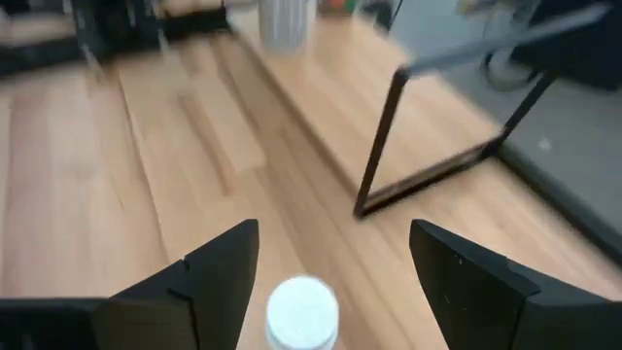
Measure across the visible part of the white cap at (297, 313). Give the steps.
Actual size ≈ 4.1 cm
Edge pixels: (267, 313), (337, 313)
Apparent size = 337 - 267 = 70 px
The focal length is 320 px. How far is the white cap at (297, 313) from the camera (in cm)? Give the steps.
Distance = focal length * actual size / apparent size = 320 * 4.1 / 70 = 18.7 cm
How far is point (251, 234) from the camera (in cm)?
9.3
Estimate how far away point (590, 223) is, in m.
0.33
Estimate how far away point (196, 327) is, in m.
0.06
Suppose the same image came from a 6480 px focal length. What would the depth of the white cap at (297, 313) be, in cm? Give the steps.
Distance = focal length * actual size / apparent size = 6480 * 4.1 / 70 = 379.5 cm
